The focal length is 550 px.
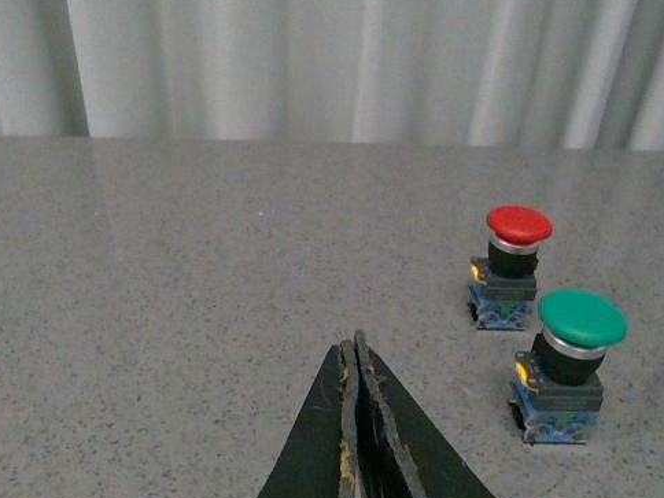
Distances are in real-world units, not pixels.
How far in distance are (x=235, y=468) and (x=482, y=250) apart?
0.276 metres

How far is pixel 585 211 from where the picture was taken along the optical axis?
0.524m

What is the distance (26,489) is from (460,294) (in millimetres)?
291

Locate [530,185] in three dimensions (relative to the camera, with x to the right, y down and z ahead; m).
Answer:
(0.202, -0.065, 0.574)

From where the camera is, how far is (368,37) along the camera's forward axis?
58.8cm

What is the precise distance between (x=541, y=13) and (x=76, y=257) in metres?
0.530

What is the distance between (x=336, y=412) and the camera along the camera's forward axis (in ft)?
0.258

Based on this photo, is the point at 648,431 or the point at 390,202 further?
the point at 390,202

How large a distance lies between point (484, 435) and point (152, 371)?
0.618ft

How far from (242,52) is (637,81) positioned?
17.94 inches

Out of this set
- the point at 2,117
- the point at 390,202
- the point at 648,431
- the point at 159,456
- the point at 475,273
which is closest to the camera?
the point at 159,456

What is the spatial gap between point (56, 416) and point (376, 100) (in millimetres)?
474

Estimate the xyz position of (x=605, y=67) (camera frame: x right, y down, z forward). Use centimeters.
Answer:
(30.1, -20.0, 62.0)

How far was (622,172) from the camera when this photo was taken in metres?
0.616

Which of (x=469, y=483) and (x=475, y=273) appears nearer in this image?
(x=469, y=483)

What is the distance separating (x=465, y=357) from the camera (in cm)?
34.2

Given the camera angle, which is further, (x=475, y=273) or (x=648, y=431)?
(x=475, y=273)

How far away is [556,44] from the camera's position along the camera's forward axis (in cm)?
62.5

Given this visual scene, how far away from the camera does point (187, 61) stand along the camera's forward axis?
617 millimetres

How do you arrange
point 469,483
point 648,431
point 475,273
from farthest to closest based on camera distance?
1. point 475,273
2. point 648,431
3. point 469,483

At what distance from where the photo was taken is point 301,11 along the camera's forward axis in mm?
594

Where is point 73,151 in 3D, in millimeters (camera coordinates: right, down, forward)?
(-302, -114, 615)

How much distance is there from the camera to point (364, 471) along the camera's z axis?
0.085 m
